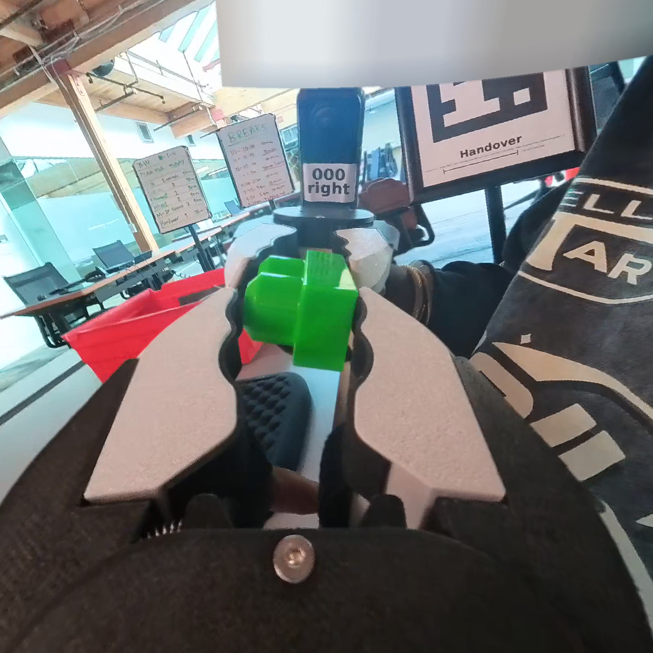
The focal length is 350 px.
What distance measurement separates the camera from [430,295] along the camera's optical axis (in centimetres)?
30.6

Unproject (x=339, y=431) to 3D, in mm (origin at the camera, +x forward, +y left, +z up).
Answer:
(247, -8, -72)

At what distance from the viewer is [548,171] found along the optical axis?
513 mm

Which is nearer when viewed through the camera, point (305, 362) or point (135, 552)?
point (135, 552)

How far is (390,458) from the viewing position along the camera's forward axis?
6.9 centimetres

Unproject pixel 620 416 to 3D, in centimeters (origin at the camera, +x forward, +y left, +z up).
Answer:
(16.6, -12.8, -3.9)

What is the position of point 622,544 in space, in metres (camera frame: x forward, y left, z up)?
(0.145, -0.111, -0.082)

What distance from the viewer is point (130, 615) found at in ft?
0.14

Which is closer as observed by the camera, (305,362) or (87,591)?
(87,591)

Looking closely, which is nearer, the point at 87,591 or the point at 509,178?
the point at 87,591

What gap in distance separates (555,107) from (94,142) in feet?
16.95

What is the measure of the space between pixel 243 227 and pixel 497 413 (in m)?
0.18

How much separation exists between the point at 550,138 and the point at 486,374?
44.6 cm

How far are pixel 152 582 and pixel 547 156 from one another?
0.63m

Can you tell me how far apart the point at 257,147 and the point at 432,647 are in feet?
5.29

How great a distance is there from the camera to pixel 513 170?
1.725ft

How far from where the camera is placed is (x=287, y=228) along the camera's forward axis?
8.60 inches

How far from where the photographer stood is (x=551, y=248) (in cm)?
23.9

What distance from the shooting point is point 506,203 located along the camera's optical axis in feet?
10.83

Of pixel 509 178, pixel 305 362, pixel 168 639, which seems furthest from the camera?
pixel 509 178

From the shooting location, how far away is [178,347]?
0.303 feet

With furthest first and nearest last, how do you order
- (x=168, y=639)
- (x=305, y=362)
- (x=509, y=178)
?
(x=509, y=178) → (x=305, y=362) → (x=168, y=639)
